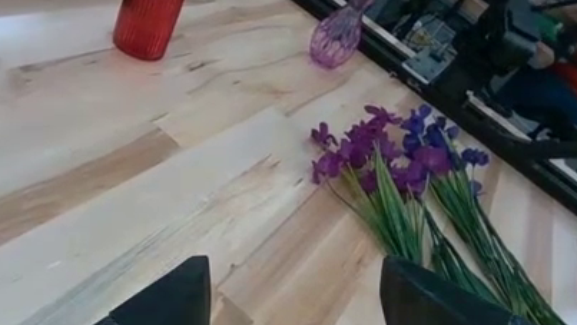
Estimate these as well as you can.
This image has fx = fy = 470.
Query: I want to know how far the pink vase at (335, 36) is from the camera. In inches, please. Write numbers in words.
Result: twenty-four inches
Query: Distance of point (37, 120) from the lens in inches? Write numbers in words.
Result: thirteen inches
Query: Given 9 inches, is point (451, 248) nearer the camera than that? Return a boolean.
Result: false
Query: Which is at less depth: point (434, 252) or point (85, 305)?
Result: point (85, 305)
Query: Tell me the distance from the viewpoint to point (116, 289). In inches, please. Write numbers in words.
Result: ten inches
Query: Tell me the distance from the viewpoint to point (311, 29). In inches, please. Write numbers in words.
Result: twenty-nine inches
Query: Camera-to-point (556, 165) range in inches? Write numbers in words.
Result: thirty inches
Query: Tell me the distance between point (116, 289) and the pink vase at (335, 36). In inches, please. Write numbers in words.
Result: eighteen inches
